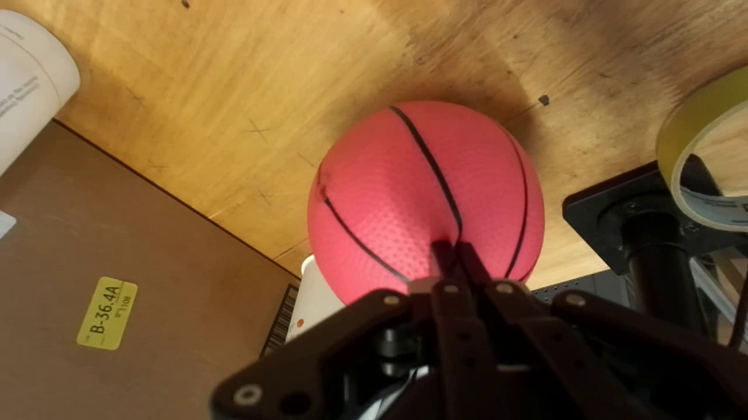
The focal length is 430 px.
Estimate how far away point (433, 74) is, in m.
0.225
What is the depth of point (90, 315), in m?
0.289
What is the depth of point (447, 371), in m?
0.085
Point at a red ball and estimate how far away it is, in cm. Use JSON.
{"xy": [427, 178], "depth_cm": 16.8}
